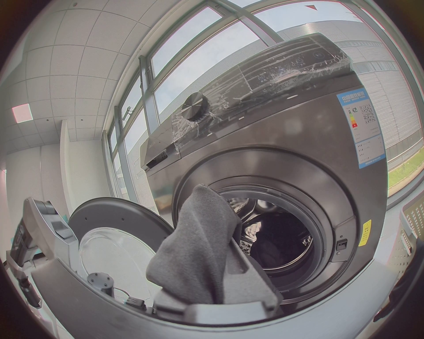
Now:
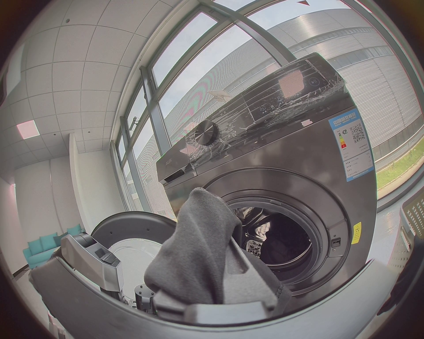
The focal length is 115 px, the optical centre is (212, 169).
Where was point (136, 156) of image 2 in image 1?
[128, 149]
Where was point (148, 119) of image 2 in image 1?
[142, 110]
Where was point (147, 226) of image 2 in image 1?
[122, 216]
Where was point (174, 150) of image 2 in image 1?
[159, 131]
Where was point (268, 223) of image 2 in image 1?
[259, 223]
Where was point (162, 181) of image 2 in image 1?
[144, 167]
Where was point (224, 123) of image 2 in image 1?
[215, 94]
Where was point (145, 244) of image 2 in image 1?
[122, 236]
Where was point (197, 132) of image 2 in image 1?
[184, 106]
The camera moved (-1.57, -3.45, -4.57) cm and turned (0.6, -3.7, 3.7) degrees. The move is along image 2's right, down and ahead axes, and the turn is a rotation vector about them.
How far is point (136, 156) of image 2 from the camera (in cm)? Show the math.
Same point in image 1: (128, 149)
Lens distortion: too large to triangulate
Depth by eye: about 227.4 cm
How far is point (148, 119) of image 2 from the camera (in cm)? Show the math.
Same point in image 1: (142, 110)
Lens distortion: too large to triangulate
Depth by eye: about 172.5 cm
